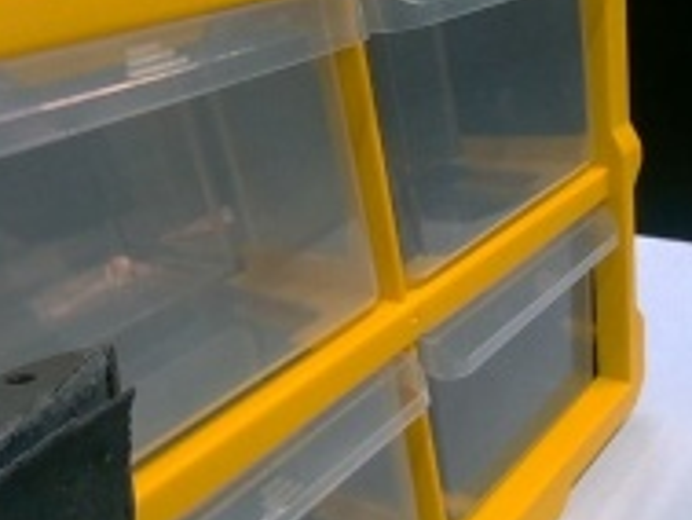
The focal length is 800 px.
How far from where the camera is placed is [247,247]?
18.4 centimetres

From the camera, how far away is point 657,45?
455mm

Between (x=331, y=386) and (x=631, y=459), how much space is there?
0.172 m

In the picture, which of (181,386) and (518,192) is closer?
(181,386)

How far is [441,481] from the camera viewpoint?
0.248 meters

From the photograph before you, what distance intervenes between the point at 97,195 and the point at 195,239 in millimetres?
24

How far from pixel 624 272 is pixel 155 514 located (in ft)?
0.695

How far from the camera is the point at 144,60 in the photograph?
0.491ft

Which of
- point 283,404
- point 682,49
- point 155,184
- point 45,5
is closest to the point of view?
point 45,5

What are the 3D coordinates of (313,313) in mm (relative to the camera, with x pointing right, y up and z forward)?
(-8, -13, 201)

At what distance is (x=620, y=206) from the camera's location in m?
0.294

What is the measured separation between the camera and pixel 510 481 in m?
0.280

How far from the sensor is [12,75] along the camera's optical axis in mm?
136

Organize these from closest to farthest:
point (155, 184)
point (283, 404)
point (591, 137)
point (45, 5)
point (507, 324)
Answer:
point (45, 5)
point (155, 184)
point (283, 404)
point (507, 324)
point (591, 137)

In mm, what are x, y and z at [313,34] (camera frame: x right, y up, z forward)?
(-6, 49, 179)

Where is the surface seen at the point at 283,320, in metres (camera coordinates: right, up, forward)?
(-0.014, -0.015, 0.194)

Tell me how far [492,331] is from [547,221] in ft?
0.161

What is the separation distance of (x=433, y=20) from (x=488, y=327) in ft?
0.299

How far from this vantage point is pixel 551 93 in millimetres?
263

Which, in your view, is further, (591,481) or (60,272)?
(591,481)

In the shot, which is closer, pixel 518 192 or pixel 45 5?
pixel 45 5

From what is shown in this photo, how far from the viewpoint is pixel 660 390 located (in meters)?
0.349
